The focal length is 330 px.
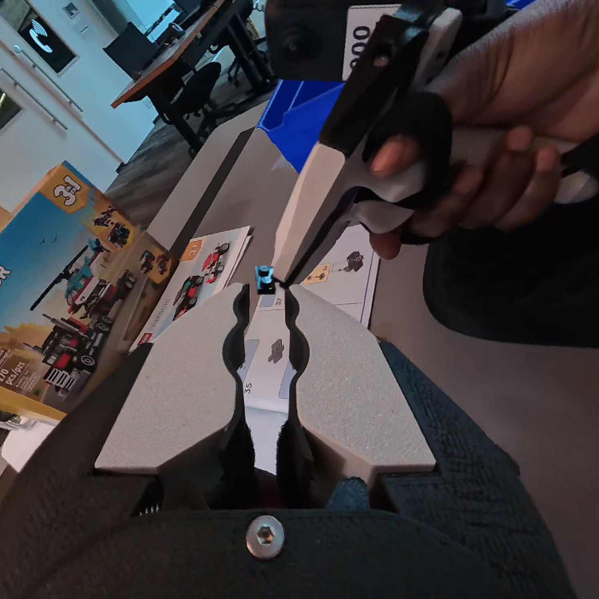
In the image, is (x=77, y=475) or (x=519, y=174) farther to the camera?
(x=519, y=174)

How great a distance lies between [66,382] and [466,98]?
1.422ft

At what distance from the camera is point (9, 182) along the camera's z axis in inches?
136.73

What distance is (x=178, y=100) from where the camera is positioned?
2.574 meters

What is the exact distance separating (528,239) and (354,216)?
0.133m

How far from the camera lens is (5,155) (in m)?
3.434

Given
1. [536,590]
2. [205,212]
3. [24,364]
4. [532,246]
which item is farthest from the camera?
[205,212]

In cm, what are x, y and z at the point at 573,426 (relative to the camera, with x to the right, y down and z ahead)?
(13.5, 6.4, 17.4)

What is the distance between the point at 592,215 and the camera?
0.698 ft

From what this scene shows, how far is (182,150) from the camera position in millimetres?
3381

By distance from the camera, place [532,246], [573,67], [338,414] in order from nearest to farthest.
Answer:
[338,414] → [573,67] → [532,246]

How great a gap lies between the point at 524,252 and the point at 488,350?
65 millimetres

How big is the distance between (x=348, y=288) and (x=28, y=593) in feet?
0.897

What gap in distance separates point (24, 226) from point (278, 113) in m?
0.302

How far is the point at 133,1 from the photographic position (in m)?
4.258

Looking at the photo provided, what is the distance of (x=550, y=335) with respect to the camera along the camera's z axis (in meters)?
0.194

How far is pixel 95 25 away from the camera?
424.1 centimetres

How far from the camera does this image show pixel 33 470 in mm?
56

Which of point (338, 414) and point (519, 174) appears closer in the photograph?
point (338, 414)

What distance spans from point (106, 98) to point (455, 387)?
571.7 cm

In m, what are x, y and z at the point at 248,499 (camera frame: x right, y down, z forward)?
(-0.037, 0.139, 0.218)

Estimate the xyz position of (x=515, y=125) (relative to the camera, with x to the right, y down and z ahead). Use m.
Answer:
(0.096, -0.078, 0.162)

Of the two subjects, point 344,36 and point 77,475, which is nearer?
point 77,475
